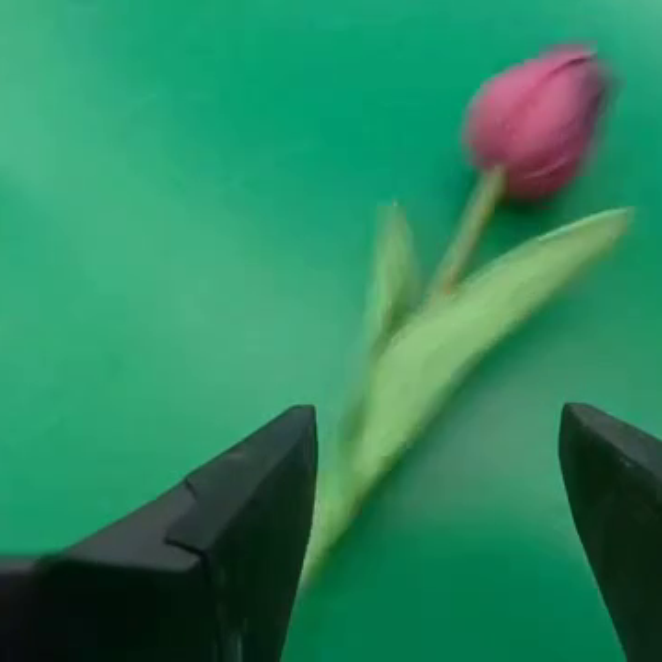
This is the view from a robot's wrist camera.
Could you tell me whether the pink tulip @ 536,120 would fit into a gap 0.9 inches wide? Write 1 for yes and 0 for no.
0
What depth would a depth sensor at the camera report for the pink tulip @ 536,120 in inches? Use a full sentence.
Along the camera's viewing axis, the pink tulip @ 536,120 is 6.5 inches out.
